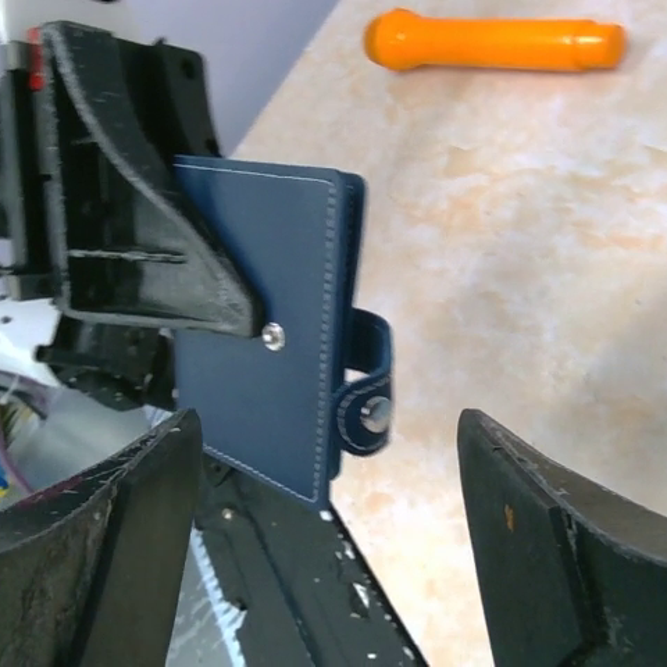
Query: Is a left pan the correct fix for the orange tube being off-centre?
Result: No
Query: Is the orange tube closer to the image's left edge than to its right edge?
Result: No
